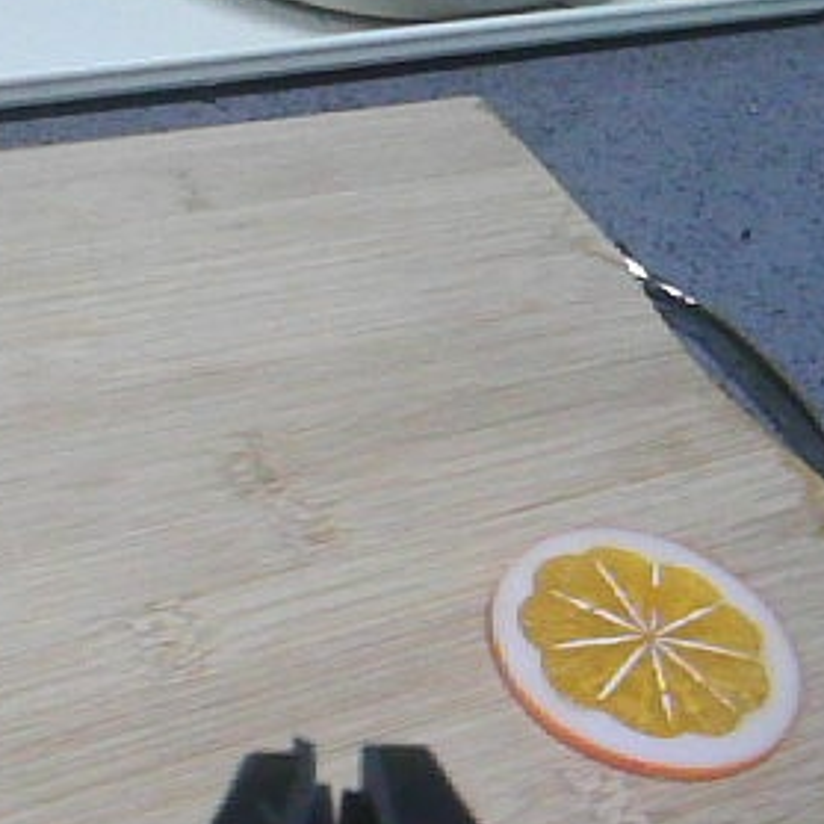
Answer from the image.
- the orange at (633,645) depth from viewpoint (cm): 27
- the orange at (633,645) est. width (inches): 2
